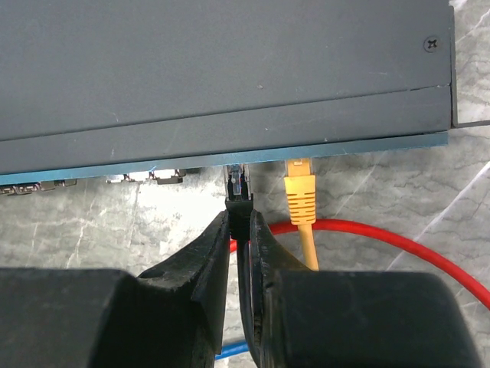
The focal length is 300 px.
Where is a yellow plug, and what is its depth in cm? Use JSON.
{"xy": [300, 180], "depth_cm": 12.9}
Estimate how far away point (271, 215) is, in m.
0.165
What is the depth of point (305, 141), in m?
0.114
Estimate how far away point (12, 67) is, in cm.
13.4
